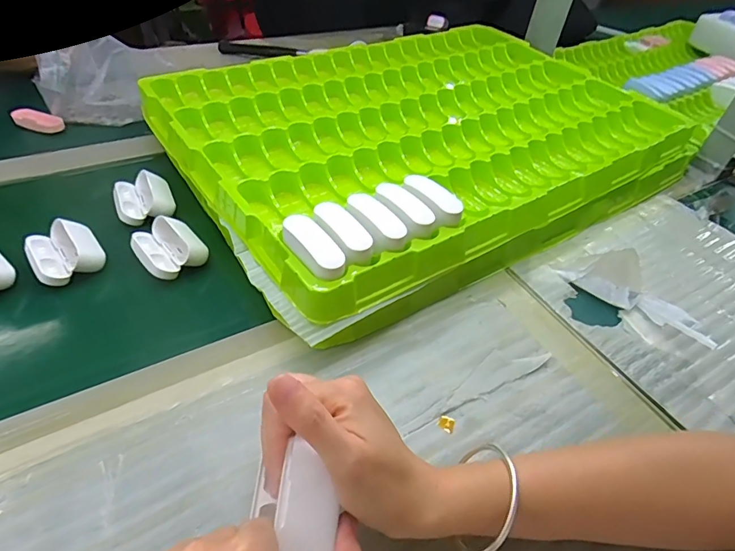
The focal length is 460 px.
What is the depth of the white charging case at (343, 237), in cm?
36.3
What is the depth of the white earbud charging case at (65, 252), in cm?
40.1
